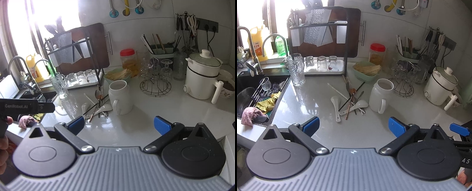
Looking at the mug at (380, 97) and point (278, 142), the camera sits closer to point (278, 142).
Along the camera's viewing axis, point (293, 100) is 45.8cm out.
The range offset of point (414, 83) beyond point (338, 3) is 19.7cm.
